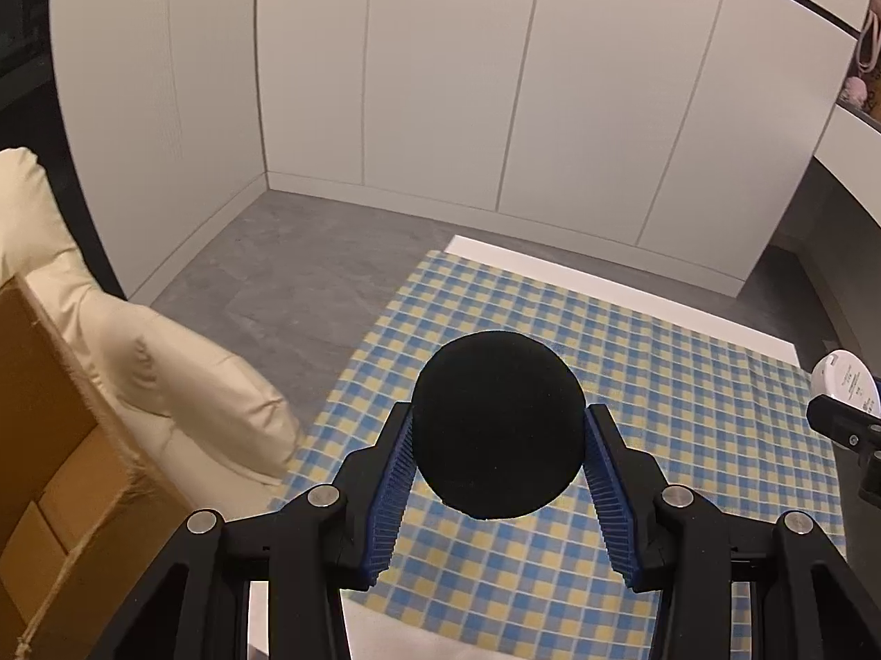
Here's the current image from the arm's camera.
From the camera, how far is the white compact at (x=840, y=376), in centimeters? Roughly 17.1 centimeters.
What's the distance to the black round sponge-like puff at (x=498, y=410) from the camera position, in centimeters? 10.6 centimeters from the camera.
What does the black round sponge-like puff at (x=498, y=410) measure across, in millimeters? The black round sponge-like puff at (x=498, y=410): about 44 millimeters.
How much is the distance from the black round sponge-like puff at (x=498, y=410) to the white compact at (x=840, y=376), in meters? Roughly 0.196 meters in a straight line.
